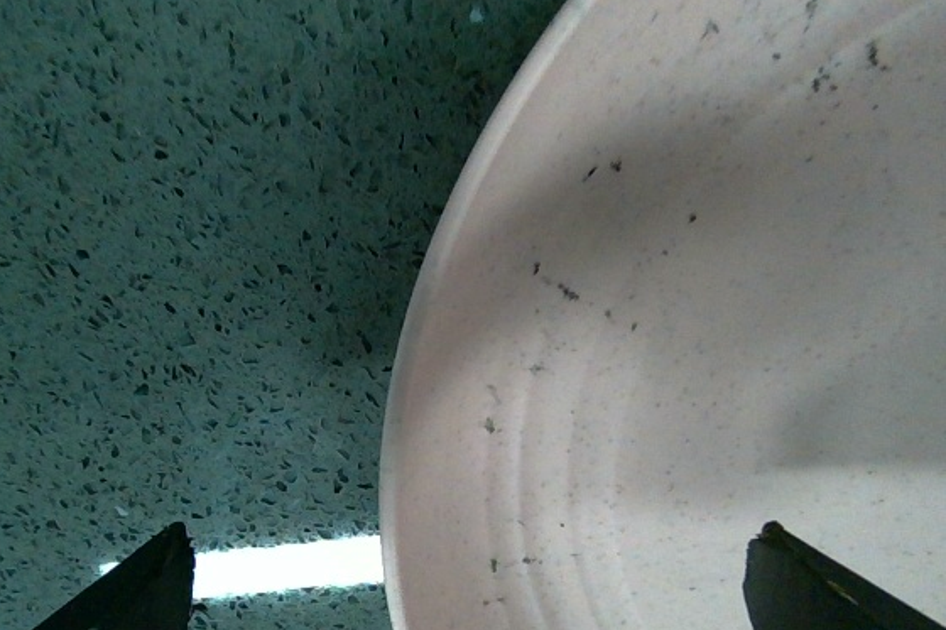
* **depth reading for the cream-beige plate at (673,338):** 11.6 cm.
* **the cream-beige plate vertical offset from gripper line, gripper frame:** 2.2 cm up.
* **the cream-beige plate left-right relation to gripper:** Right.
